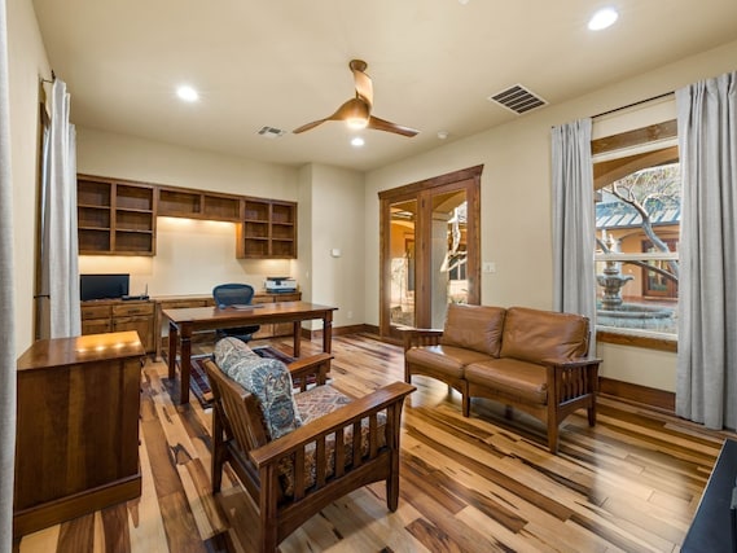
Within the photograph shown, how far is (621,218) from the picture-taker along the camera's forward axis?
11.5 ft

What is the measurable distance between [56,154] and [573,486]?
4100mm

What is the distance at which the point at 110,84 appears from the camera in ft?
10.9

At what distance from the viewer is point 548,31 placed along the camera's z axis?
104 inches

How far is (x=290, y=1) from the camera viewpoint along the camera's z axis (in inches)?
91.5

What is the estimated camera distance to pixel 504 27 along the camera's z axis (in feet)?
8.55

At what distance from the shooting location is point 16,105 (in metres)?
1.89

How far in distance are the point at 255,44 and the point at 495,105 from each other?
251 centimetres

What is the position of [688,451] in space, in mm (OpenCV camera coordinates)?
(2145, 1177, 2443)

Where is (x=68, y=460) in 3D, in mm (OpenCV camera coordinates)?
(-1455, 890, 1633)

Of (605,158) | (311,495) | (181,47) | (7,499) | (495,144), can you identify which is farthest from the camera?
(495,144)

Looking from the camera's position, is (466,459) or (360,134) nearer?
(466,459)

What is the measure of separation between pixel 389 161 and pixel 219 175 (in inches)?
108

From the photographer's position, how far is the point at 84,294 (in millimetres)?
4180

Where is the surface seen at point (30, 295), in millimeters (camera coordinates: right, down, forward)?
(-2353, 136, 2337)

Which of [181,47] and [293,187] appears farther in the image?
[293,187]

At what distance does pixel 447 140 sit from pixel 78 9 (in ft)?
13.2

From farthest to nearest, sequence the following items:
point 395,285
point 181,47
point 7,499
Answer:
point 395,285 → point 181,47 → point 7,499

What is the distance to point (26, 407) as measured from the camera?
5.02ft

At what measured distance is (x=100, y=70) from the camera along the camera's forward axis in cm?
307

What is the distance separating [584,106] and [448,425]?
133 inches

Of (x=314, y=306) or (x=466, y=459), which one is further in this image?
(x=314, y=306)

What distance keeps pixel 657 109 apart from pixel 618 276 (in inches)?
59.9
